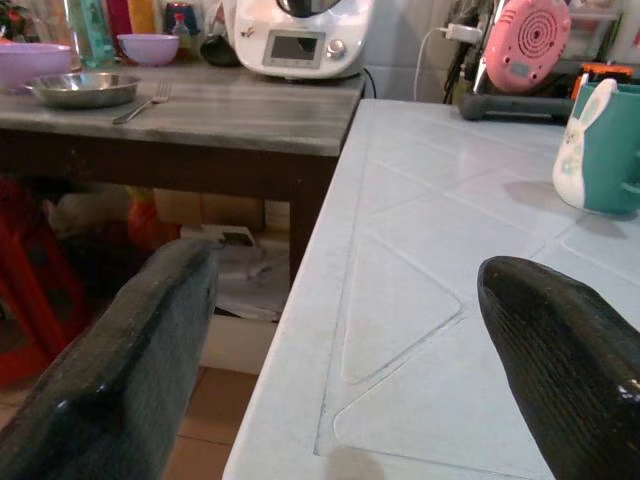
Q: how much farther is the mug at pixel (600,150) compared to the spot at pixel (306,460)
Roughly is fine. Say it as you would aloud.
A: One hundred sixty millimetres
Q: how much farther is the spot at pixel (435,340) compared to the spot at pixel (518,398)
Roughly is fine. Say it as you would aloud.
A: One hundred nine millimetres
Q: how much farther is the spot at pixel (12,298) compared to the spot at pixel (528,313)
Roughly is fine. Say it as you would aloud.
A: Seven hundred eighty-two millimetres
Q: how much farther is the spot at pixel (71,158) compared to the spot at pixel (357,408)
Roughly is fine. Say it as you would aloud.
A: Three hundred eighty-six millimetres
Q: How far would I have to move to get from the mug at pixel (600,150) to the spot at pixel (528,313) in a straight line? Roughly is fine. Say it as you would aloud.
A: Two hundred eighty-seven millimetres
